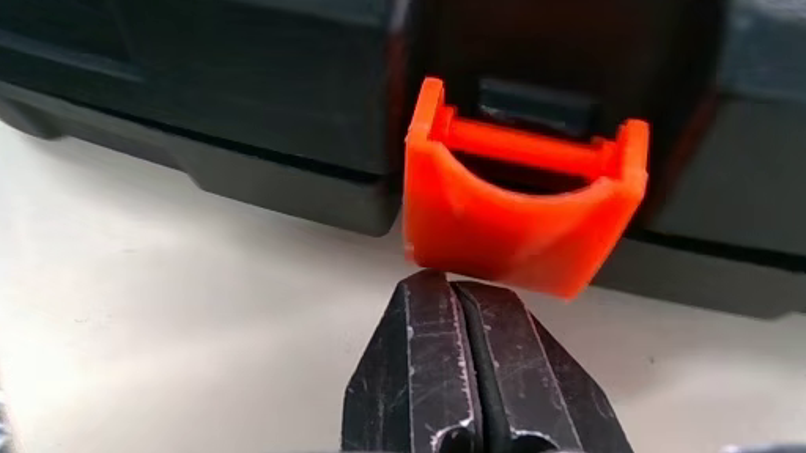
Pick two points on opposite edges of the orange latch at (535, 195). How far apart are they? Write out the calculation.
Actual size ≈ 2.7 cm
Edges: (405, 169), (632, 215)
Size in pixels = √((632 - 405)² + (215 - 169)²) = 232 px
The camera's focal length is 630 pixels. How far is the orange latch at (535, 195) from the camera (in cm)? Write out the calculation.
Distance from the camera = focal length × actual size / size in pixels = 630 × 2.7 / 232 = 7.3 cm
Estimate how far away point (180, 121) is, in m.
0.094
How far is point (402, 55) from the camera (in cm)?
7.0
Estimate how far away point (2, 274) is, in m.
0.124
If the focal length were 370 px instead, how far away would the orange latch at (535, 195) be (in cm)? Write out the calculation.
Distance from the camera = focal length × actual size / size in pixels = 370 × 2.7 / 232 = 4.3 cm
